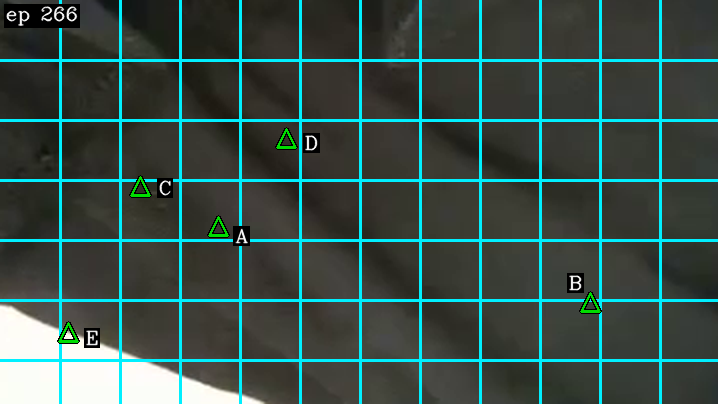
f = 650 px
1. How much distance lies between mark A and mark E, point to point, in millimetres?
Close to 43 millimeters.
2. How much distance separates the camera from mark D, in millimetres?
Somewhere near 124 millimeters.
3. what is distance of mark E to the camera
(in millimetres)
It's roughly 140 millimeters from the lens.
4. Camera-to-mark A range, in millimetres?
Somewhere near 128 millimeters.
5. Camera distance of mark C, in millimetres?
Around 121 millimeters.
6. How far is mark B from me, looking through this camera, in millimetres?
It's roughly 157 millimeters from the lens.
